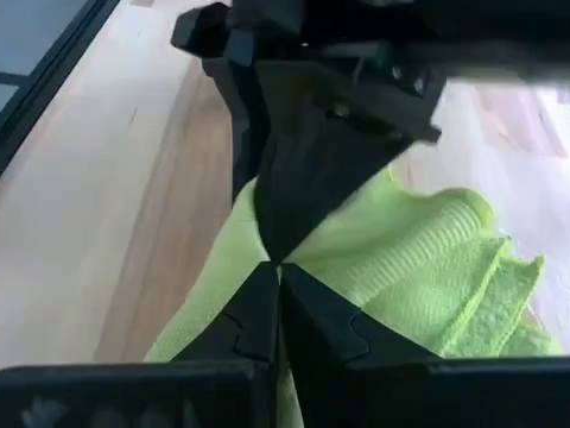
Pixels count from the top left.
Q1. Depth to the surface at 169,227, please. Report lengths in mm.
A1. 157

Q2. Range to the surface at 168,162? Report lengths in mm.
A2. 177

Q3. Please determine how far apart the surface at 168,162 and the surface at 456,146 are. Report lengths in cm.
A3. 14.9

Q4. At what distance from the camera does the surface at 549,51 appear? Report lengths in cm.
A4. 8.6

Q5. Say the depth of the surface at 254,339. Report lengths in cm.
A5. 6.4

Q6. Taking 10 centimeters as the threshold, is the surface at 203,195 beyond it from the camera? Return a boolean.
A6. true

